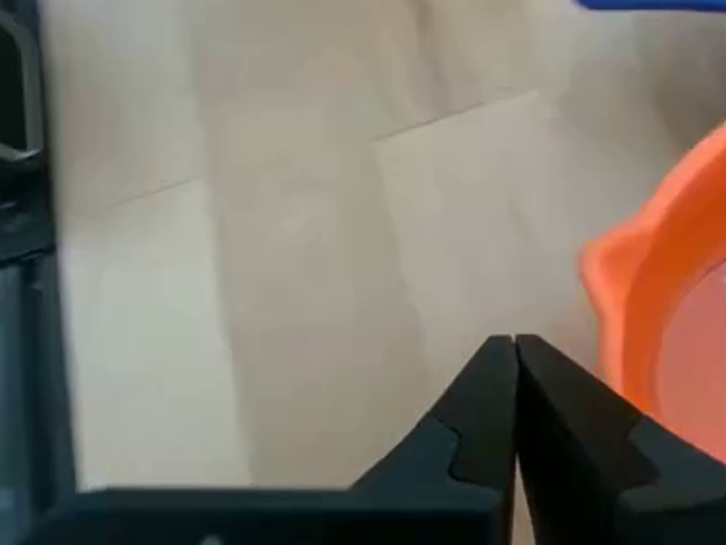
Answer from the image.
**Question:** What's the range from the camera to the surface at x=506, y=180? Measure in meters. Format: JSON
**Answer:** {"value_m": 0.143}

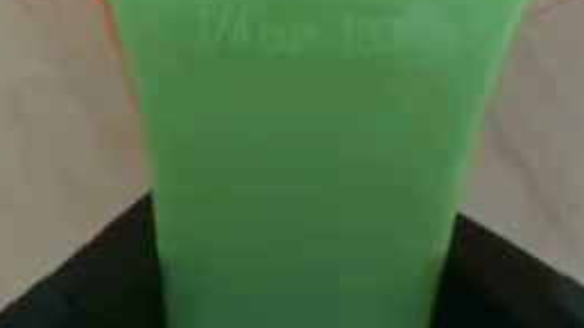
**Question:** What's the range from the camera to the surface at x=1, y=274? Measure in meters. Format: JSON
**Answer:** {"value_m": 0.128}

